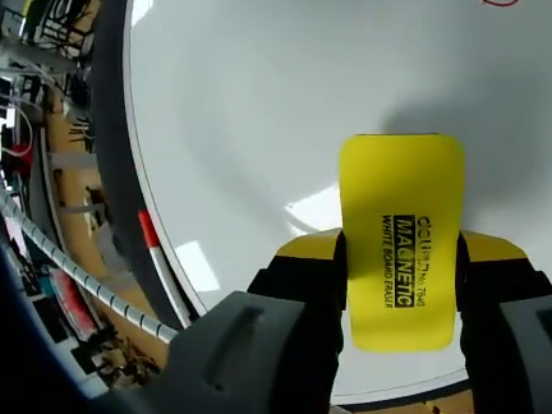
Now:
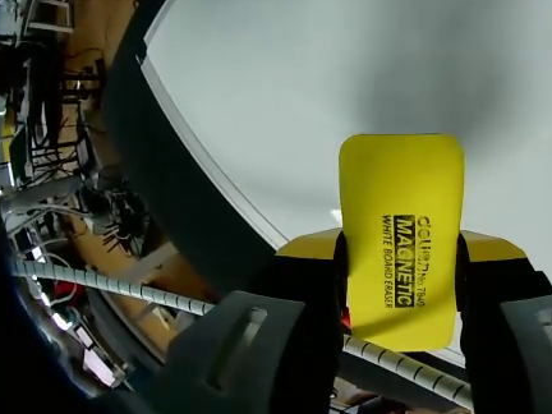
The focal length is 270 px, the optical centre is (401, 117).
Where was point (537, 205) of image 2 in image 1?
[291, 183]
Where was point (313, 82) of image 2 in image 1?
[190, 6]
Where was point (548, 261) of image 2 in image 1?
hidden
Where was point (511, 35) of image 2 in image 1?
out of view
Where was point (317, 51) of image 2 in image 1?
out of view
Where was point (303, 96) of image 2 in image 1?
[182, 14]
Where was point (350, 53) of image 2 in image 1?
out of view
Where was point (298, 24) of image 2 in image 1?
out of view
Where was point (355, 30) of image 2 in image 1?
out of view
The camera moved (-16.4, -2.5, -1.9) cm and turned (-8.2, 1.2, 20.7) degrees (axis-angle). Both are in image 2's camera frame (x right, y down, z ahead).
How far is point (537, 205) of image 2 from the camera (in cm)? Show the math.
Match in image 1: (291, 183)
Lens distortion: too large to triangulate
Estimated depth ≈ 18.3 cm
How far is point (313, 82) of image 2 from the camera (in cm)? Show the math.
Match in image 1: (190, 6)
Lens distortion: too large to triangulate
Estimated depth ≈ 17.9 cm
